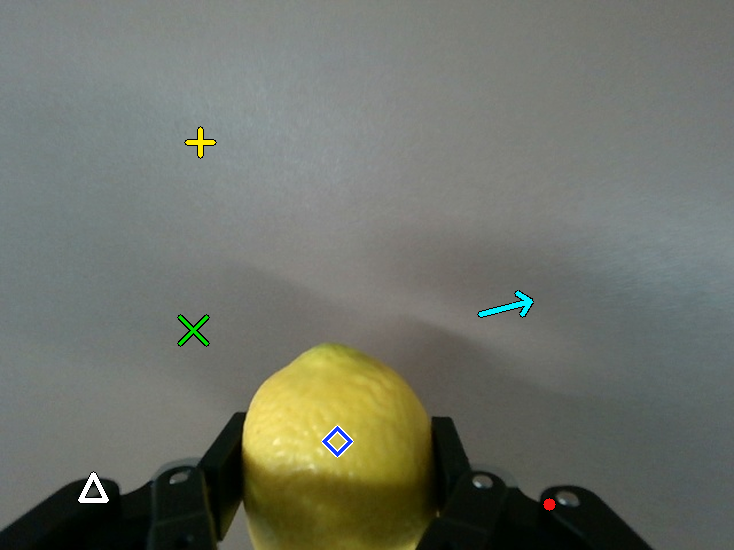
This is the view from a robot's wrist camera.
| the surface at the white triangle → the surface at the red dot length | 11 cm |
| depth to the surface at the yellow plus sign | 23 cm |
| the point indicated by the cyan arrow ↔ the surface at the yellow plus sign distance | 19 cm |
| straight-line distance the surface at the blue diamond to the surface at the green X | 15 cm |
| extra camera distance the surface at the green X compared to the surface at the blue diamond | 13 cm |
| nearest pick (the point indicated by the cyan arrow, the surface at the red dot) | the surface at the red dot |
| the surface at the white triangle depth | 11 cm |
